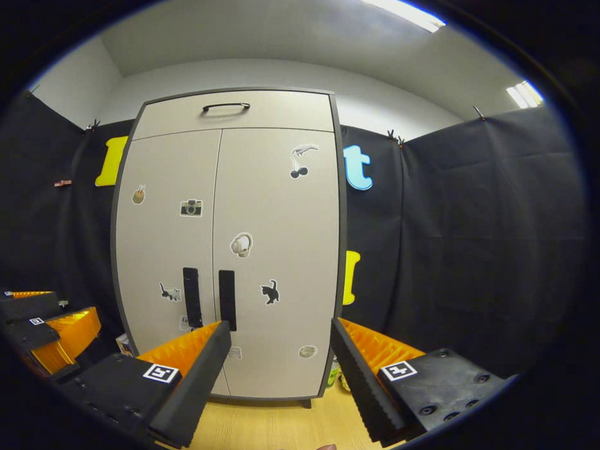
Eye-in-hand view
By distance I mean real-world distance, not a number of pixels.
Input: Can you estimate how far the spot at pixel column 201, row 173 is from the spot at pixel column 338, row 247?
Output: 0.338 m
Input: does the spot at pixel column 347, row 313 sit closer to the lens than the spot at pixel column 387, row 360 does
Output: No
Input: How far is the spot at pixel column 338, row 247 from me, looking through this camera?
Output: 0.418 m
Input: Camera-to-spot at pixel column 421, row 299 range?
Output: 0.902 m
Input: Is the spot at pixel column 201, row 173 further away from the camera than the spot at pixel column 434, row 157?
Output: No
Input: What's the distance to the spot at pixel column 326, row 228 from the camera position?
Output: 0.418 m
